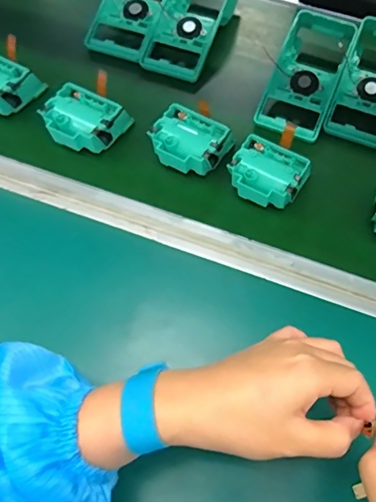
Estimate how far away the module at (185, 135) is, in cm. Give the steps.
Edge pixels: (153, 124), (224, 156)
Real span ~ 8.7 cm
Span in the image = sqrt((224 - 153)**2 + (156 - 124)**2) = 78 px
Focal length ~ 470 px
Depth = focal length * real span / span in the image = 470 * 8.7 / 78 = 52.4 cm
